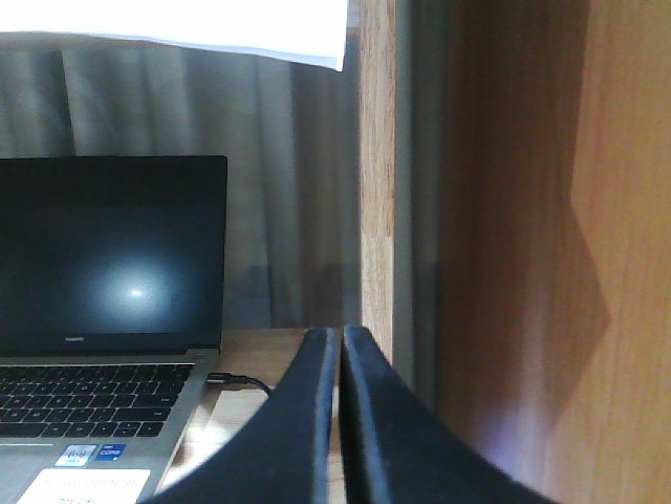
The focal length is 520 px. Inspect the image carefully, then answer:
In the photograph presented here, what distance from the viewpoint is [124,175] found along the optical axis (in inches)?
22.65

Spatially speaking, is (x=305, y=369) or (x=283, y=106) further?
(x=283, y=106)

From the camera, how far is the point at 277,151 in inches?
27.85

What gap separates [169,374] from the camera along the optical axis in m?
0.494

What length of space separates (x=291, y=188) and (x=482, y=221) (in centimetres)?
26.8

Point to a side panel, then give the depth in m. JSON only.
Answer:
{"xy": [524, 231], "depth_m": 0.472}

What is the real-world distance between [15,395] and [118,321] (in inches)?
4.45

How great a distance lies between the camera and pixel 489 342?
1.864 feet

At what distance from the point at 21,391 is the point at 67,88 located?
1.277 feet

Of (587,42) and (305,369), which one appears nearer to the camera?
(305,369)

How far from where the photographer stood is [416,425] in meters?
0.078

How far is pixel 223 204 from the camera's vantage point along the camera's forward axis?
0.590 meters

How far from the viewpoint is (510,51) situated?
0.488 m

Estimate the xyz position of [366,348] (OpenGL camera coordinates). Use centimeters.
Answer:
(0.6, -2.3, -10.5)

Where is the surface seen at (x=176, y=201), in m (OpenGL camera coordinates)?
(-0.174, 0.037, -0.573)

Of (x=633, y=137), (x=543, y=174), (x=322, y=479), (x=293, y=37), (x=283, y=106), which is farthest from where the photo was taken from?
(x=283, y=106)

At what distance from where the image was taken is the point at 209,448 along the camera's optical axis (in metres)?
0.411

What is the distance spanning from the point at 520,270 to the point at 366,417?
0.434 m
